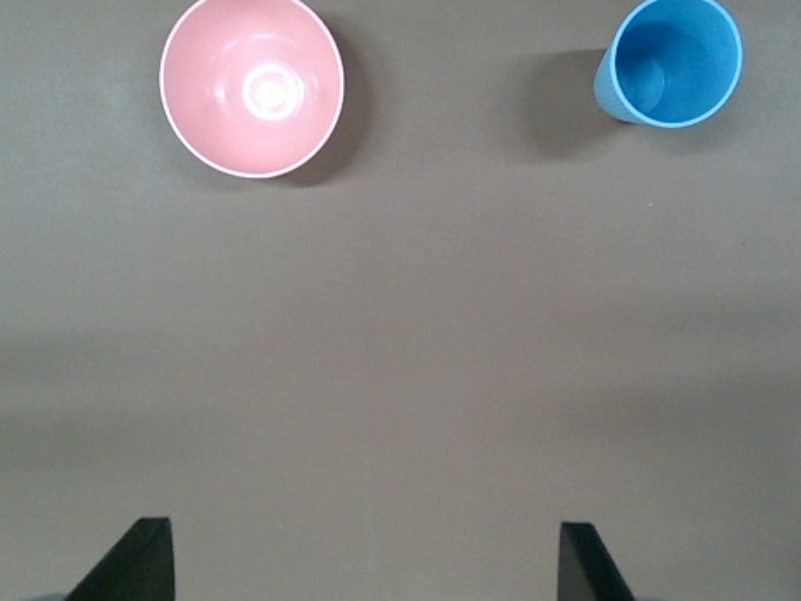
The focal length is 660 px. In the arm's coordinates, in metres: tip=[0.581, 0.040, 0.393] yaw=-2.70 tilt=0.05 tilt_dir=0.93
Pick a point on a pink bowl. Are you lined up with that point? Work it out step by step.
Pink bowl: at (250, 62)
Where the gripper would land: (421, 300)
Error right in the image ~ -0.133 m
Error up in the image ~ 0.192 m
Image right, in the arm's axes = (cos(yaw), sin(yaw)) = (cos(-2.70), sin(-2.70)) = (-0.904, -0.427)
Image up, in the arm's axes = (-sin(yaw), cos(yaw)) = (0.427, -0.904)
Move = error right * image right + error up * image up = -0.133 * (-0.904, -0.427) + 0.192 * (0.427, -0.904) = (0.202, -0.117) m
Target = tip + move = (0.581, 0.040) + (0.202, -0.117) = (0.783, -0.077) m
Length of the move = sqrt(0.202**2 + (-0.117)**2) = 0.233 m
Lined up (within 0.02 m)? 0.233 >= 0.02, so no
